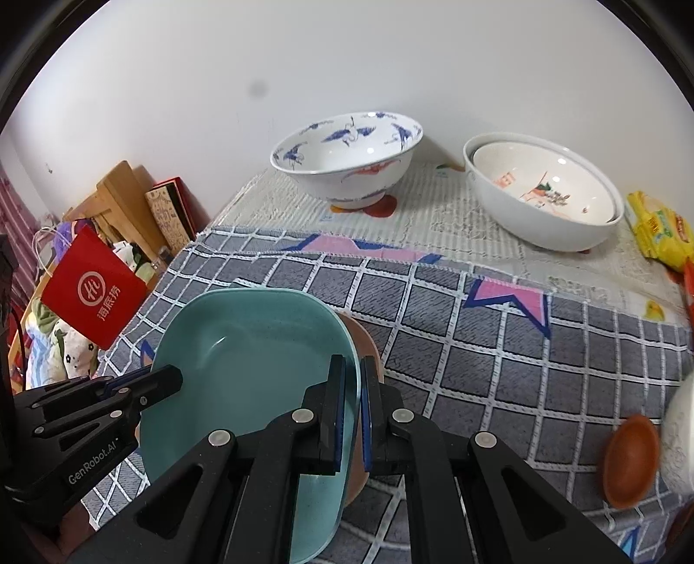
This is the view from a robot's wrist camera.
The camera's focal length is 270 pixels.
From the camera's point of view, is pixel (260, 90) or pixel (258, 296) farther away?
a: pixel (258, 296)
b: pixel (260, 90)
b

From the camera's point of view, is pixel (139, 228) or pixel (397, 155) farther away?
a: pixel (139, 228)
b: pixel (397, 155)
a

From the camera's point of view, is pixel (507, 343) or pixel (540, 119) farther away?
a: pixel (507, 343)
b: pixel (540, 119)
b

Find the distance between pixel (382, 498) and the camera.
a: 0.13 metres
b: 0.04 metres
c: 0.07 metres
a

